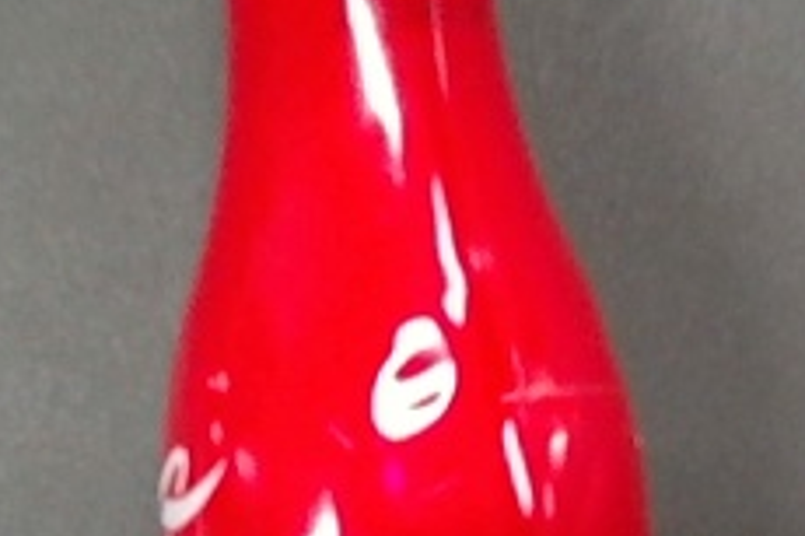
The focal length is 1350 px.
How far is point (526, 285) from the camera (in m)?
0.122
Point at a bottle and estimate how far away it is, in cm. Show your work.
Position in the image: (404, 527)
Edges: (166, 460), (630, 423)
Apparent size = √((630 - 166)² + (460 - 423)²) = 465 px
Actual size ≈ 4.3 cm
Distance from the camera = focal length · actual size / apparent size = 1350 · 4.3 / 465 = 12.5 cm
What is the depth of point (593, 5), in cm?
16.2
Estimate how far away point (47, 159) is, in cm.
16.5
